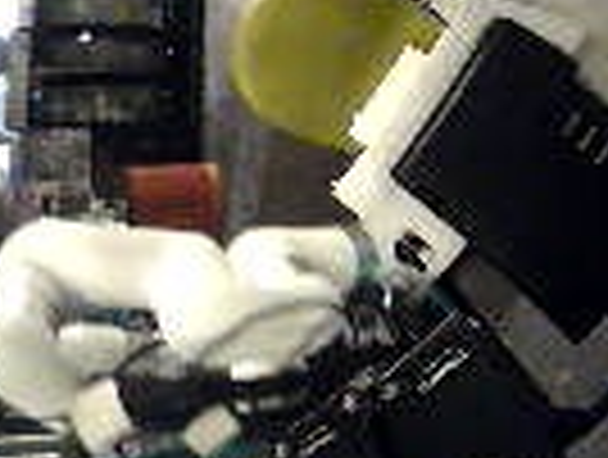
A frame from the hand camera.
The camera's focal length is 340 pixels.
Pick the nearer of the spot at 61,97 and the spot at 374,52.
The spot at 374,52.
Pick the nearer of the spot at 97,342 and the spot at 106,11.
The spot at 97,342.
Work out how far the spot at 192,6 is from the camera's viewpoint. I need it in cm.
309 centimetres.
